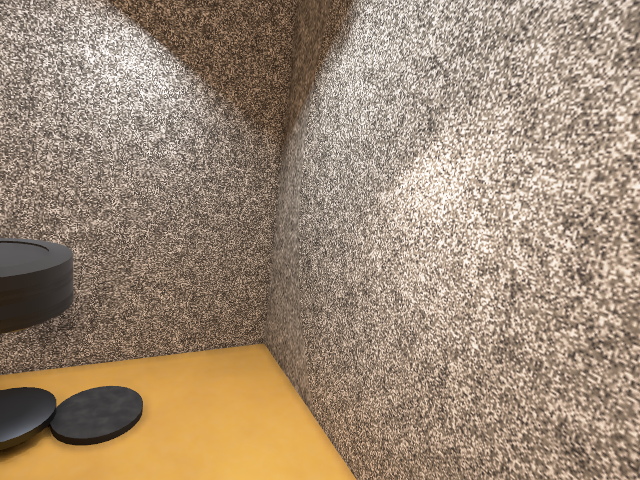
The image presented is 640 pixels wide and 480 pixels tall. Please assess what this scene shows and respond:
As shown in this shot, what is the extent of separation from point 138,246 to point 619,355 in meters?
1.821

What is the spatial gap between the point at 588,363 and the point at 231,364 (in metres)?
1.680

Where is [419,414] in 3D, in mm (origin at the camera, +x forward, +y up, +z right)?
(1114, -499, 284)

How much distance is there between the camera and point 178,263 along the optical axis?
1954 mm

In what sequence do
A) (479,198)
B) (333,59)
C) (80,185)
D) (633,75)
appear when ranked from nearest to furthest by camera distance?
(633,75)
(479,198)
(333,59)
(80,185)

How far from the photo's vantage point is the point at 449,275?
3.337 ft

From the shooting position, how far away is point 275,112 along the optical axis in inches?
78.14

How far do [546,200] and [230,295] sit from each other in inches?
66.08

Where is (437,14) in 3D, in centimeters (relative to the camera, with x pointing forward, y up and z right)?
(106.2, 61.4, 32.0)

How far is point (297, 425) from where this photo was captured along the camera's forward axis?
1642 mm

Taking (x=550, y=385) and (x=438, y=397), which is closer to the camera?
(x=550, y=385)

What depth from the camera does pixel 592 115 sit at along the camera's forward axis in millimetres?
713

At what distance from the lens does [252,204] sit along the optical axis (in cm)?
205.1

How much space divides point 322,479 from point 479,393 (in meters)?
0.761

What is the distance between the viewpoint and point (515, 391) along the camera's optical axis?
2.778 feet

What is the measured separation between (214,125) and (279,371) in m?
1.275

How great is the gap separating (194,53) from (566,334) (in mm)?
1770

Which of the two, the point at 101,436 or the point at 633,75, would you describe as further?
the point at 101,436

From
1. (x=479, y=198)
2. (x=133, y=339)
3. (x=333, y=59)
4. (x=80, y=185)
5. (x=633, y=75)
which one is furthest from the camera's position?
(x=133, y=339)

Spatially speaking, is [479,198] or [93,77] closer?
[479,198]

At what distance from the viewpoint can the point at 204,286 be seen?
6.706ft

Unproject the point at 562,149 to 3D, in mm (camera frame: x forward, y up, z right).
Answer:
(761, 177, 473)

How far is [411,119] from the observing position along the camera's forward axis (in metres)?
1.154
